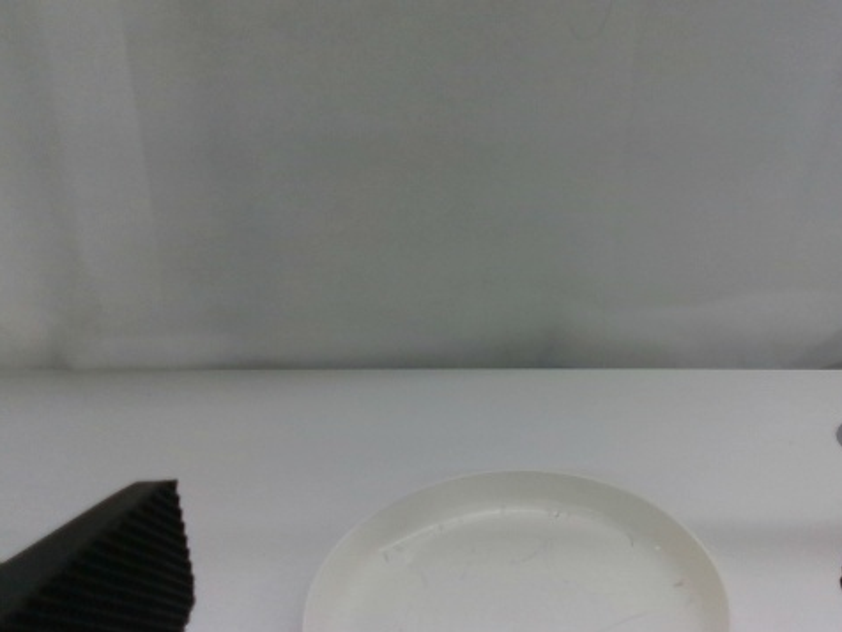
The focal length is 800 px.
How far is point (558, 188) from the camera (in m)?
0.57
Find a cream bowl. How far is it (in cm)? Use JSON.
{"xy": [455, 567], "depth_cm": 39.1}
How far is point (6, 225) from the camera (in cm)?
58.7
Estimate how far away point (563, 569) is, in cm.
38.9
